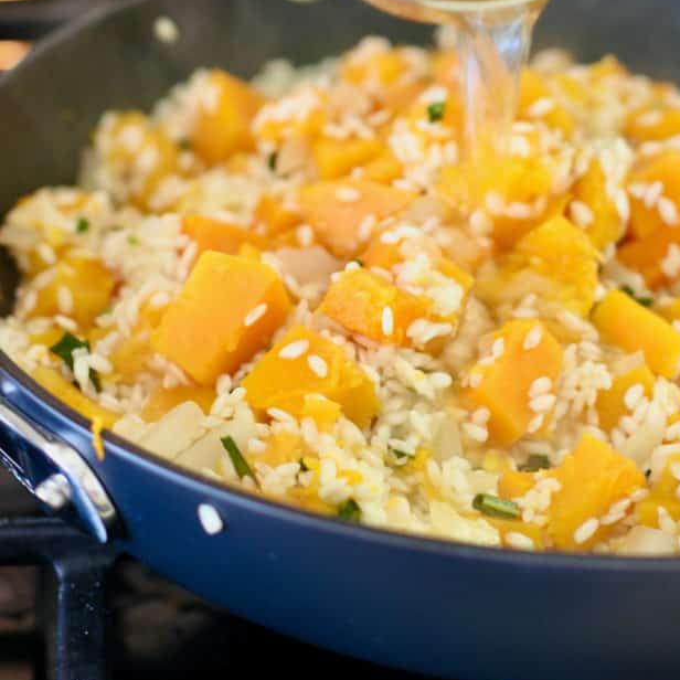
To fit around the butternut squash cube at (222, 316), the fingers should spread 2.2 centimeters.
